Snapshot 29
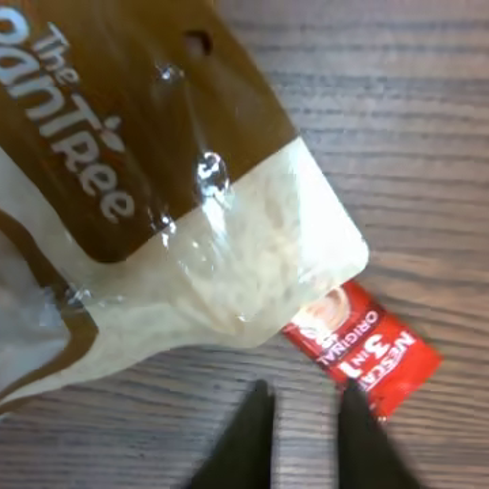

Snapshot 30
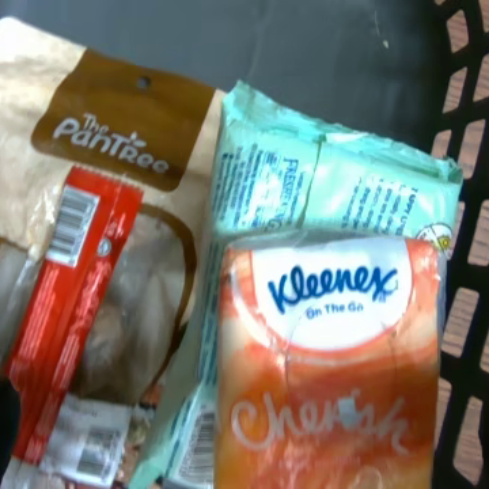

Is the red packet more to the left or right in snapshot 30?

left

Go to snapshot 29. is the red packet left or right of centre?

right

